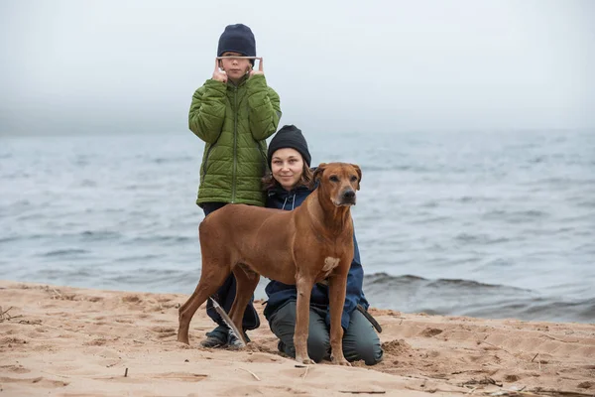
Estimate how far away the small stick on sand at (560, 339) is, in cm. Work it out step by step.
Edge pixels: (542, 334), (578, 342)
Real size ≈ 32.8 cm
Size in the image = √((578 − 542)² + (342 − 334)²) = 37 px
Focal length ≈ 1480 px
Depth = focal length × real size / size in the image = 1480 × 32.8 / 37 = 1312.0 cm
